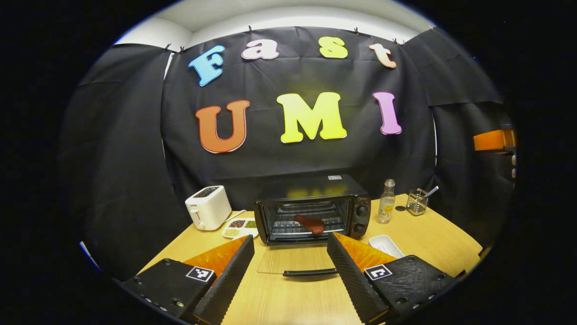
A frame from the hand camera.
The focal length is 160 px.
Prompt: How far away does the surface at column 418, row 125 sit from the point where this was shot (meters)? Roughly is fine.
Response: It's roughly 0.71 meters from the lens.

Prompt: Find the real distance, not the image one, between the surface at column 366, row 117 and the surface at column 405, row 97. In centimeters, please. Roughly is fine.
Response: Roughly 38 centimeters in a straight line.

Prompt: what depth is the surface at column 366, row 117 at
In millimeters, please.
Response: Its depth is about 732 millimeters.

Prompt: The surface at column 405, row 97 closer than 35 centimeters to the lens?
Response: no

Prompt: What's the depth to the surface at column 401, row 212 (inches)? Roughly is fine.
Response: Maybe 19 inches.

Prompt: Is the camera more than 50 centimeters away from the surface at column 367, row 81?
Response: yes

